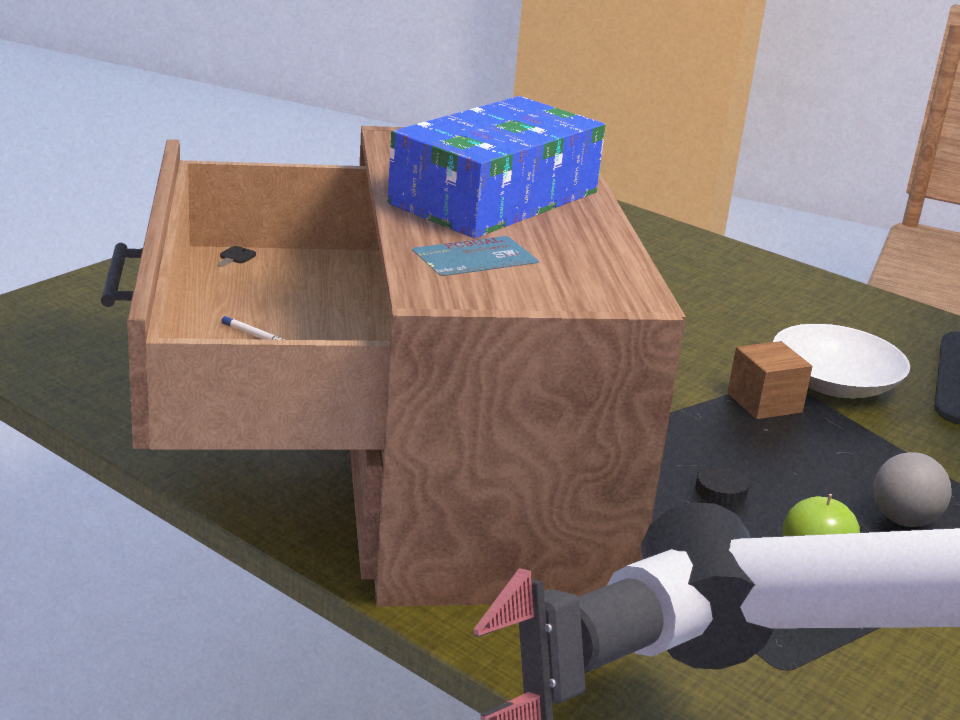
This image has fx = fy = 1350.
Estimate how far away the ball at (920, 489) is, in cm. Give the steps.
True size ~ 6.4 cm
Edges: (874, 489), (950, 489)
Size in pixels = 950 - 874 = 76 px
Depth = focal length * true size / size in pixels = 1350 * 6.4 / 76 = 113.7 cm
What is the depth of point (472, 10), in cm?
392.0
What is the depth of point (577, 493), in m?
1.03
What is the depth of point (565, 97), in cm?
336.7
